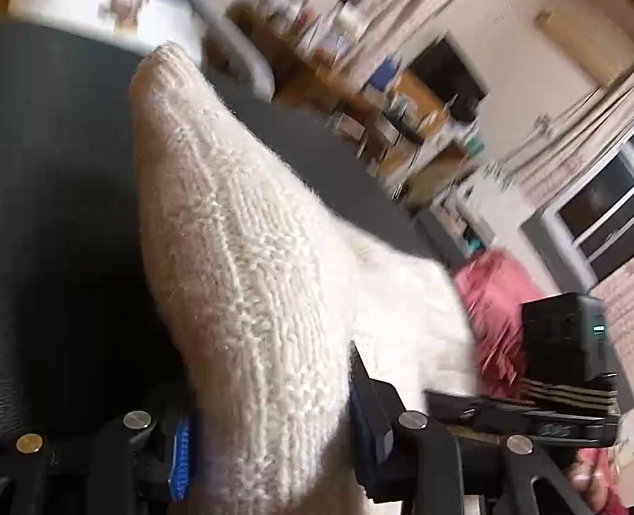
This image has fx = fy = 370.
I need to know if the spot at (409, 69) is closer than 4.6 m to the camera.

Yes

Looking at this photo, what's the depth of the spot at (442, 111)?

2.05 m

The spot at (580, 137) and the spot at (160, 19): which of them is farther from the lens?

The spot at (580, 137)

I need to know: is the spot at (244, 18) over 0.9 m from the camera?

Yes

